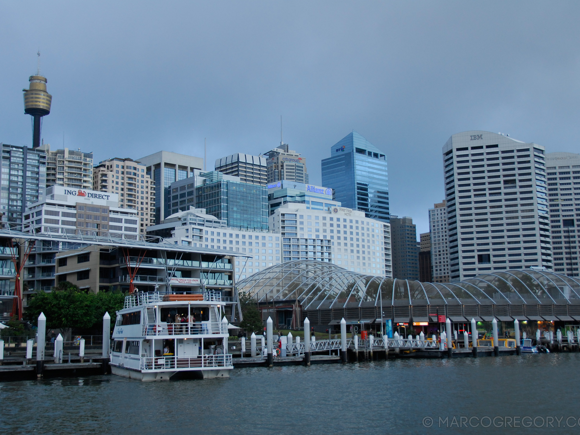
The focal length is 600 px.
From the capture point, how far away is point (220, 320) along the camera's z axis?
50.5 metres

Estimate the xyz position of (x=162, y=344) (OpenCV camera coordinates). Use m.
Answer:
(-10.29, 10.30, 48.66)

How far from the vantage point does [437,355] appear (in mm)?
73339

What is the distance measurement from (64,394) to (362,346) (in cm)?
3929

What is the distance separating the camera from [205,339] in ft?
165

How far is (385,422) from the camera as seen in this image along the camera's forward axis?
3322cm

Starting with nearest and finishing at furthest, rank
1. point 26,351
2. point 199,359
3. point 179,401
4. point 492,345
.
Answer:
1. point 179,401
2. point 199,359
3. point 26,351
4. point 492,345

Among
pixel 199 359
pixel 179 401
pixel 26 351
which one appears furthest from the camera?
pixel 26 351

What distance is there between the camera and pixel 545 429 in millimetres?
30858

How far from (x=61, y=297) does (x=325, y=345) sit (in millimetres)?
31895

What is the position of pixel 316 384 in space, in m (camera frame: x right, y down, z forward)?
(2.05, 13.15, 47.49)

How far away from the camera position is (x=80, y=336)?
2742 inches

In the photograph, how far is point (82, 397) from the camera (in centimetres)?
4124

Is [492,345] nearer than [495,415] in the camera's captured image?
No

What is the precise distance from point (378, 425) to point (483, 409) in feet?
25.6

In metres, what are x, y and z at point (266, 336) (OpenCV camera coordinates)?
(-2.94, 14.98, 75.90)

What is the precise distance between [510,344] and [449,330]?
9.60 metres

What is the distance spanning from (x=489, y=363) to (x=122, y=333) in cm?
3754

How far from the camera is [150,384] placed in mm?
45906

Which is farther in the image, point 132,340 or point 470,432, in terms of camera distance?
point 132,340

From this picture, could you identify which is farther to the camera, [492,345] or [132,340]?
[492,345]

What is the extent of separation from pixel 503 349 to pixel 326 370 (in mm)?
29328

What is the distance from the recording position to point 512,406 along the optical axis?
36975 mm
